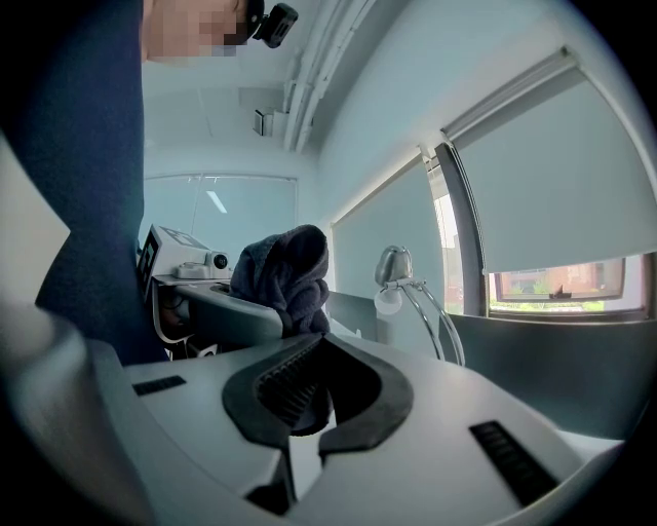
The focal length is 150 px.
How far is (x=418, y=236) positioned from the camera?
0.70 m

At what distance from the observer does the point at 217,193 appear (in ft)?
4.95

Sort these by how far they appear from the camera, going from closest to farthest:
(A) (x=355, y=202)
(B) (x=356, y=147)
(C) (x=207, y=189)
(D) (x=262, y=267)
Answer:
(D) (x=262, y=267) < (B) (x=356, y=147) < (A) (x=355, y=202) < (C) (x=207, y=189)

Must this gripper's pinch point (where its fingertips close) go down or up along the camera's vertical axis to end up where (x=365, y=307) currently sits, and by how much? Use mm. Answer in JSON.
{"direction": "down", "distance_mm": 205}

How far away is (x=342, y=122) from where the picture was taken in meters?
1.22

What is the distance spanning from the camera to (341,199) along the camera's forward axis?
4.142ft

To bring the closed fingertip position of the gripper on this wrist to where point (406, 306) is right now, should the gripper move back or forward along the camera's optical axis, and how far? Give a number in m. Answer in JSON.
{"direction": "forward", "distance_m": 0.653}

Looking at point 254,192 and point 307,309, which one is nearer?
point 307,309

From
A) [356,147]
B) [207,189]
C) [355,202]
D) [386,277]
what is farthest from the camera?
[207,189]

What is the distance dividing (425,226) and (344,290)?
99.4 centimetres

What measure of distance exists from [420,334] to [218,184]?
7.700 ft

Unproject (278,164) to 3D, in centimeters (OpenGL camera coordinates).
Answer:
(-64.4, 124.6, -177.3)

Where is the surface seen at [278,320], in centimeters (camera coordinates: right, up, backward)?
(-3.0, -3.6, -8.9)

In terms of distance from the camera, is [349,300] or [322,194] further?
[322,194]

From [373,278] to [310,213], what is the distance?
1.20m

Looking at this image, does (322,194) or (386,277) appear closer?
(386,277)

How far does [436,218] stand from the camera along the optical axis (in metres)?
0.60

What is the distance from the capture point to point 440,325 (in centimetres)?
38.5

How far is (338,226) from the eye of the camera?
1.65 metres

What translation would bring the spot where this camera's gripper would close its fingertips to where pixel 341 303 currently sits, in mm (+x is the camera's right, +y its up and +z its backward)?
(105, -270, -1044)

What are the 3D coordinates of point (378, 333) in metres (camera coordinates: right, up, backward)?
(0.256, -0.371, -0.734)

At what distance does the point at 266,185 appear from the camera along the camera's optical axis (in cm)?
171.3

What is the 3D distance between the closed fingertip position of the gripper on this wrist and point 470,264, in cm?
75.2

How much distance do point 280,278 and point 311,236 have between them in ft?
0.14

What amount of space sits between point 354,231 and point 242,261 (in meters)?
1.27

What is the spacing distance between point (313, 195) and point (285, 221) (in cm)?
49.9

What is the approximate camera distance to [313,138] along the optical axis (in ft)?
6.44
